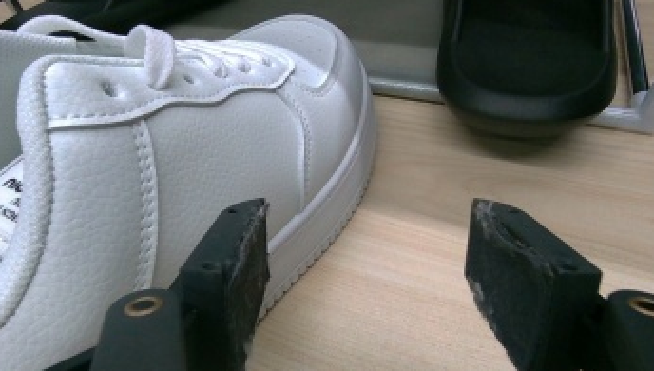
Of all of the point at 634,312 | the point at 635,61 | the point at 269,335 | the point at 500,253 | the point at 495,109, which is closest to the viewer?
the point at 634,312

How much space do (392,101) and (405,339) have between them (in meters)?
0.165

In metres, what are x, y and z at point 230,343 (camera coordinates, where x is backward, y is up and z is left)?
(-0.069, -0.027, 0.016)

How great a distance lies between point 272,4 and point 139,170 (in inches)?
13.61

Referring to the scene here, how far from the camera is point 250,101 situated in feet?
0.483

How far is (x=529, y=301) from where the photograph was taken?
0.239 feet

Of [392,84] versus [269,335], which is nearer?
[269,335]

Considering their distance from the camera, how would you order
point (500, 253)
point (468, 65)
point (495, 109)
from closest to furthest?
point (500, 253), point (495, 109), point (468, 65)

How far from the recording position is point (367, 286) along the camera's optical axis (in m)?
0.170

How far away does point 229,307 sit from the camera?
0.068 metres

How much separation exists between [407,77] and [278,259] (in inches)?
6.86

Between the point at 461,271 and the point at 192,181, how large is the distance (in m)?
0.116

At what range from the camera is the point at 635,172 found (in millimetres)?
205

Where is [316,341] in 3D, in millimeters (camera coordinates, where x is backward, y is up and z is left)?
(-154, -59, 4)

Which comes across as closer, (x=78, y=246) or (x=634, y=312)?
(x=634, y=312)

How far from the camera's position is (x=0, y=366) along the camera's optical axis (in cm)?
7.9

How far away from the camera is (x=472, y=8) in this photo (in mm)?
286

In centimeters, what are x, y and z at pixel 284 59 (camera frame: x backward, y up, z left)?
(-18.2, 5.5, 1.9)

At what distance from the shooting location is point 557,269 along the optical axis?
0.067m

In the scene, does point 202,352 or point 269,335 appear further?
point 269,335

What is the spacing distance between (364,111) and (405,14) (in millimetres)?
190

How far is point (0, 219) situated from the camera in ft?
0.363

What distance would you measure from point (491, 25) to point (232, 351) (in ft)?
0.859
